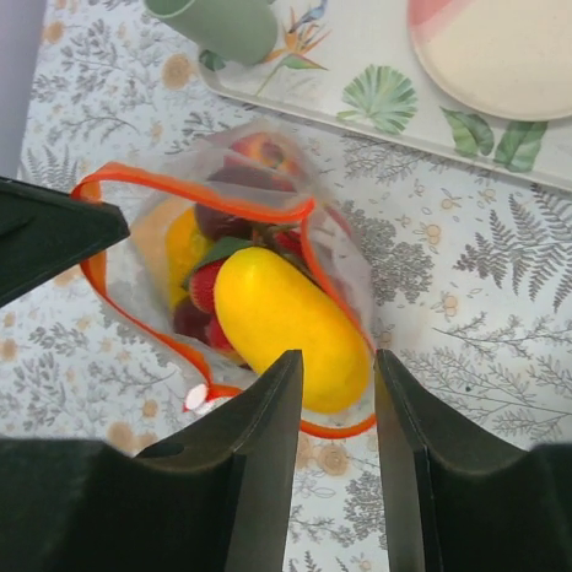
**How much more must the gripper move forward for its fingers to be level with the green cup at (220, 25) in centimeters?**
35.2

**how far sideways is the green cup at (220, 25) from the tool tip
Use centimeters.**
left by 10.2

